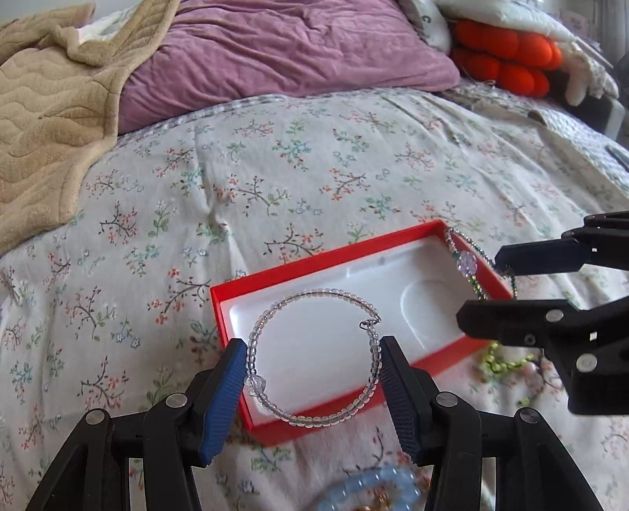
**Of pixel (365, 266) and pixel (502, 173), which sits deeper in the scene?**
pixel (502, 173)

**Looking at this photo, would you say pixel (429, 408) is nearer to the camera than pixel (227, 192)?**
yes

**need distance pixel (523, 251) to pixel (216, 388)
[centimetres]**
16.4

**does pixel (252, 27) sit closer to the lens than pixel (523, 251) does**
no

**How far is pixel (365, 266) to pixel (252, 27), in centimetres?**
57.9

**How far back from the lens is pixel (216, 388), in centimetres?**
8.1

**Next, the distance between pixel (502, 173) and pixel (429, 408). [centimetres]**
39.3

